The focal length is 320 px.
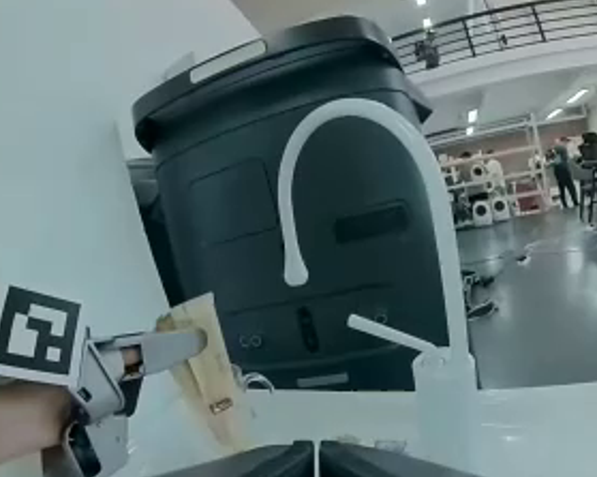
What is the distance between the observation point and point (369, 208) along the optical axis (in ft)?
1.686

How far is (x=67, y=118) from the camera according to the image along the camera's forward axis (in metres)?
0.480

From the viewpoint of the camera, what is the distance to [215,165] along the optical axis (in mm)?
565

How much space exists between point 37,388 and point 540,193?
16.846 feet

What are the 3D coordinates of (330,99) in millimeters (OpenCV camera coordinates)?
(50, -227, 514)

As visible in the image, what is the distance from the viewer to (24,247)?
1.295ft

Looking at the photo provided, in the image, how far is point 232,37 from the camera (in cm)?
250.7

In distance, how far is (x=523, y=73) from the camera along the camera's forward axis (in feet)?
13.358

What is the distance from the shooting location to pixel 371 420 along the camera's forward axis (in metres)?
0.343

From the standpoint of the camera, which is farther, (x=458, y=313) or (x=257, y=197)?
(x=257, y=197)

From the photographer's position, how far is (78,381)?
0.182 meters

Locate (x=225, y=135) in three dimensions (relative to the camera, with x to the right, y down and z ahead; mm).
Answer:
(-125, -179, 554)

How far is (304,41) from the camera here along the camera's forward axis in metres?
0.453

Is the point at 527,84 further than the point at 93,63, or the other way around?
the point at 527,84

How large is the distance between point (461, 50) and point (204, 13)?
13.209ft

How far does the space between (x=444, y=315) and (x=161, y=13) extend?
2425 millimetres

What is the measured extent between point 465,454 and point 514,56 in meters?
5.725

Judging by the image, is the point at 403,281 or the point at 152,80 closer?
the point at 403,281

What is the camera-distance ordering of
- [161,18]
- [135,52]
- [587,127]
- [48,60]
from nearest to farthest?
[48,60]
[135,52]
[161,18]
[587,127]

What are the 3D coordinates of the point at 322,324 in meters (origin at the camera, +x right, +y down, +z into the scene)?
(0.041, 0.149, 0.549)

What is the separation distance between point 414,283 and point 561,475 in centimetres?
35.4

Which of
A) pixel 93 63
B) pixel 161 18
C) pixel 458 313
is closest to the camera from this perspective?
pixel 458 313

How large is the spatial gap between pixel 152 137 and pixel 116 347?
0.494m
